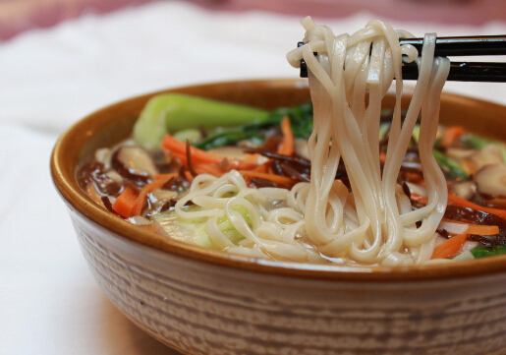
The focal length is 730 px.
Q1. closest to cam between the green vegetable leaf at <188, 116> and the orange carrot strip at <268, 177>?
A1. The orange carrot strip.

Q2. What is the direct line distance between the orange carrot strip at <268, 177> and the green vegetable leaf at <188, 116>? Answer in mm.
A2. ~100 millimeters.

